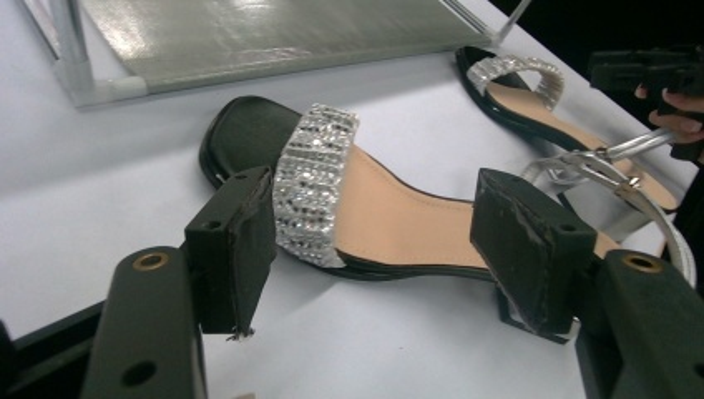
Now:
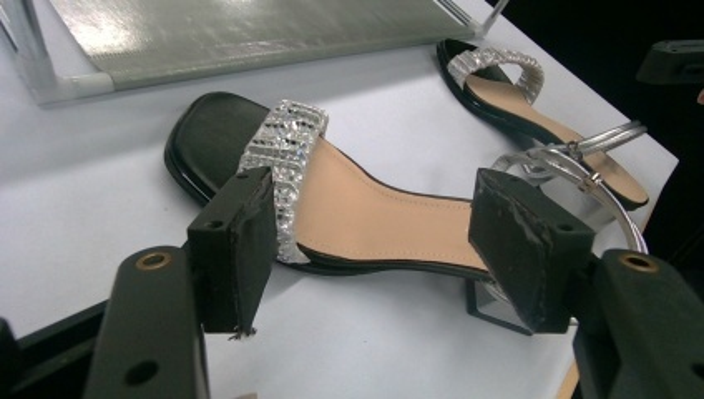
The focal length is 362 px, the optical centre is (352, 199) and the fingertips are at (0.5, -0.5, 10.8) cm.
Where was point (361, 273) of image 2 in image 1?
[396, 278]
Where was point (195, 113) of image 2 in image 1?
[227, 117]
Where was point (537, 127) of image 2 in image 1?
[560, 133]
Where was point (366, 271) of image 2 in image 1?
[401, 276]
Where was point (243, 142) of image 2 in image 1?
[275, 145]
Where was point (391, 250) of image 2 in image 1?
[426, 255]
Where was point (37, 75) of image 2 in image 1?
[77, 78]
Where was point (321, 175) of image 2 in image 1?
[354, 178]
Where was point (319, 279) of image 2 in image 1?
[354, 284]
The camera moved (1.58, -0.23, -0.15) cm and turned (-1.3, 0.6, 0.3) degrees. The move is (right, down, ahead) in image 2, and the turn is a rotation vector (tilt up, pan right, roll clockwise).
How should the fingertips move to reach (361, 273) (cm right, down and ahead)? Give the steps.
Match in image 1: (396, 278)
Lens distortion: small
With the camera's turn undone = (396, 278) rotated by (1.3, -0.6, -0.3) degrees = (392, 269)
Shift in x = 392 − 361 = 31 px
Pixels from centre = 392 − 352 = 40 px
Depth = (focal length × move right − pixels from centre × move ahead) / shift = (362 × 1.58 − 40 × (-0.15)) / 31 = (571.96 − (-6)) / 31 = 577.96 / 31 = 18.6 cm
Right of the camera = (x − centre x) × depth / focal length = (361 − 352) × 18.6 / 362 = 0.5 cm
Down from the camera = (y − centre y) × depth / focal length = (273 − 199) × 18.6 / 362 = 3.8 cm
Offset = (right, down, depth) − fingertips = (0.5, 3.8, 18.6) − (0.5, -0.5, 10.8) = (0.0, 4.3, 7.8) cm
Would the fingertips close on that exact spot? no
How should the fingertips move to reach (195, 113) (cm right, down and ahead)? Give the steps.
Match in image 1: (227, 117)
Lens distortion: small
With the camera's turn undone = (227, 117) rotated by (1.3, -0.6, -0.3) degrees = (222, 109)
Shift in x = 222 − 195 = 27 px
Pixels from centre = 222 − 352 = -130 px
Depth = (focal length × move right − pixels from centre × move ahead) / shift = (362 × 1.58 − (-130) × (-0.15)) / 27 = (571.96 − 19.5) / 27 = 552.46 / 27 = 20.5 cm
Right of the camera = (x − centre x) × depth / focal length = (195 − 352) × 20.5 / 362 = -8.9 cm
Down from the camera = (y − centre y) × depth / focal length = (113 − 199) × 20.5 / 362 = -4.9 cm
Offset = (right, down, depth) − fingertips = (-8.9, -4.9, 20.5) − (0.5, -0.5, 10.8) = (-9.4, -4.4, 9.7) cm
Would the fingertips close on that exact spot? no
